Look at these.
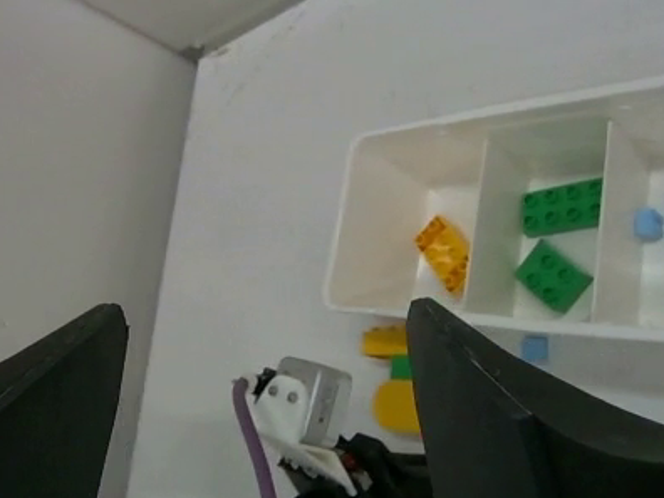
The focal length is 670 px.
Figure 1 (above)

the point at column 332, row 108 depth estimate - 27.7 inches
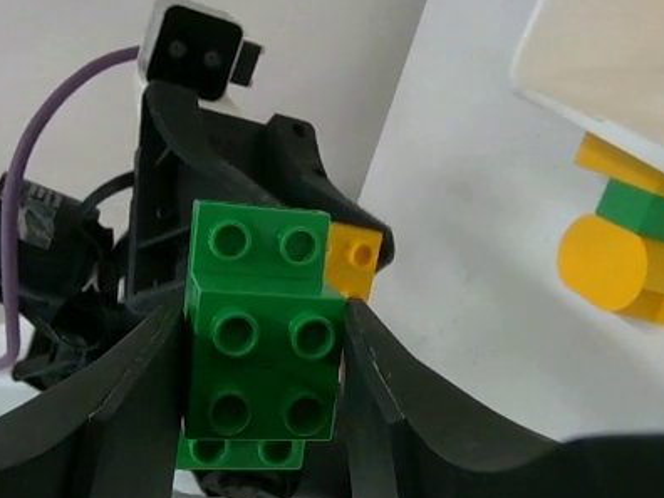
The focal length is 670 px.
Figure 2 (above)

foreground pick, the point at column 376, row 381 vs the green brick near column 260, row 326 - the point at column 376, row 381
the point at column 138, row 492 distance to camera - 3.6 inches
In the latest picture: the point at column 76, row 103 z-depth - 28.1 inches
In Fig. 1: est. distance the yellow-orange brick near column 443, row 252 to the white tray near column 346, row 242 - 3.0 inches
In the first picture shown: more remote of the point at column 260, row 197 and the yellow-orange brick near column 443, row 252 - the point at column 260, row 197
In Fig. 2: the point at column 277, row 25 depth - 29.2 inches
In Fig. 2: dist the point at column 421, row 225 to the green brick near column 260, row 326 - 18.2 inches
